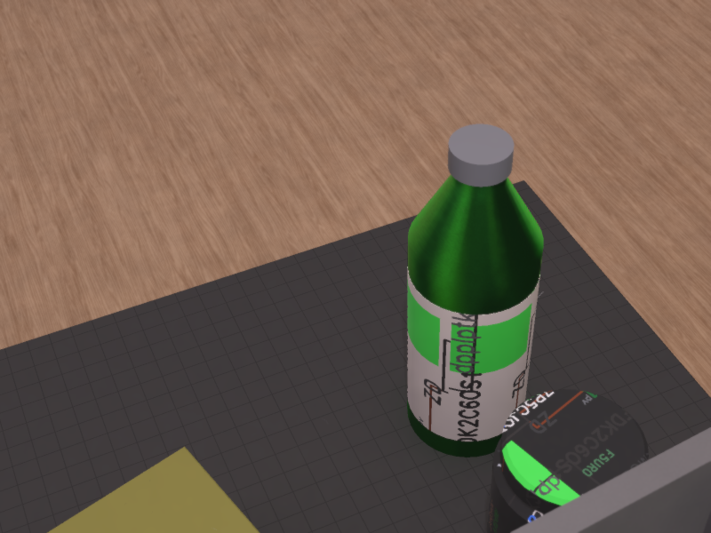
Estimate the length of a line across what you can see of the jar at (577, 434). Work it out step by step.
Real size ≈ 6.9 cm
Opposite edges: (492, 480), (624, 410)
Size in pixels = √((624 - 492)² + (480 - 410)²) = 149 px
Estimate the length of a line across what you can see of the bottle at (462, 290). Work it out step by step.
Real size ≈ 6.5 cm
Opposite edges: (407, 289), (538, 292)
Size in pixels = √((538 - 407)² + (292 - 289)²) = 131 px
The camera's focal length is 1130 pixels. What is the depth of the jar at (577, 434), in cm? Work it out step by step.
Depth = focal length · real size / size in pixels = 1130 · 6.9 / 149 = 52.3 cm
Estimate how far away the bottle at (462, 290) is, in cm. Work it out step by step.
Depth = focal length · real size / size in pixels = 1130 · 6.5 / 131 = 56.1 cm
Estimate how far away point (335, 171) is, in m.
2.236
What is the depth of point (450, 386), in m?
0.593
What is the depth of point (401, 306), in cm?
71.7
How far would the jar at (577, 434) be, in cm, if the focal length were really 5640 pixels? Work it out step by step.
Depth = focal length · real size / size in pixels = 5640 · 6.9 / 149 = 261.2 cm
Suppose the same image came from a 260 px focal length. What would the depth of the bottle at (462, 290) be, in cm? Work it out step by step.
Depth = focal length · real size / size in pixels = 260 · 6.5 / 131 = 12.9 cm
